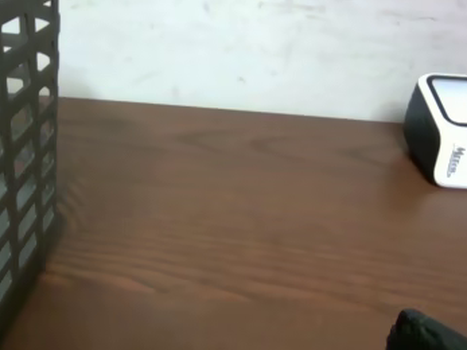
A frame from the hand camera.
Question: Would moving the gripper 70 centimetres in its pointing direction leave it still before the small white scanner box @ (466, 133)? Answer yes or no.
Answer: No.

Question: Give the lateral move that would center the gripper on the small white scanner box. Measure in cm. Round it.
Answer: Right 28 centimetres.

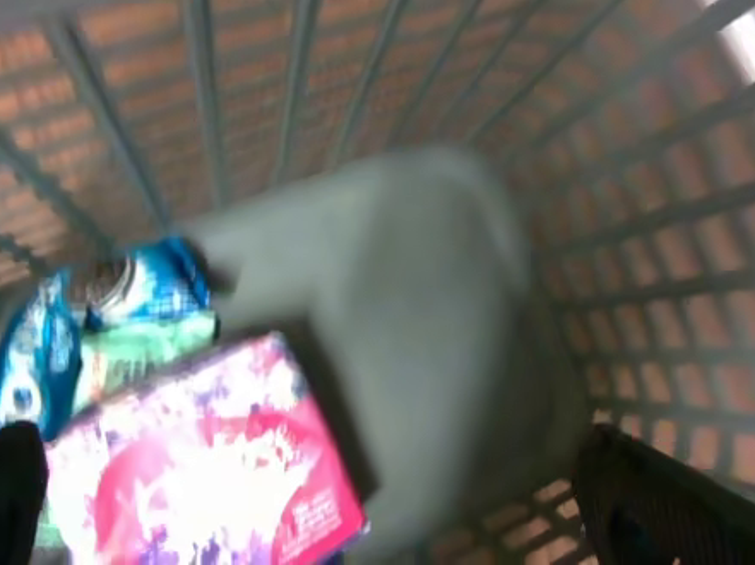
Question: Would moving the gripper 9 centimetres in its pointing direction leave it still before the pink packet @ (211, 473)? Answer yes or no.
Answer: Yes.

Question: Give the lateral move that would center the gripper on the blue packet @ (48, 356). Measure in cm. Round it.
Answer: Left 14 centimetres.

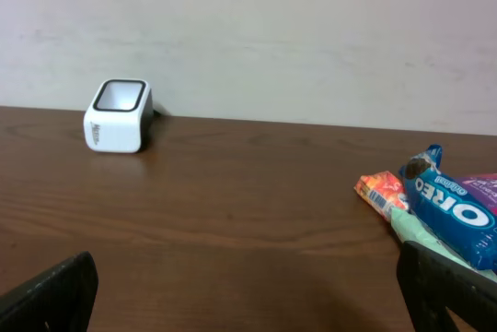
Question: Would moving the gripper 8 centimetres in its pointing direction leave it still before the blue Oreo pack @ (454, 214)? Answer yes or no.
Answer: Yes.

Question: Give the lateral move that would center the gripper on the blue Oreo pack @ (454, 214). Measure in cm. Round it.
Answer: Right 21 centimetres.

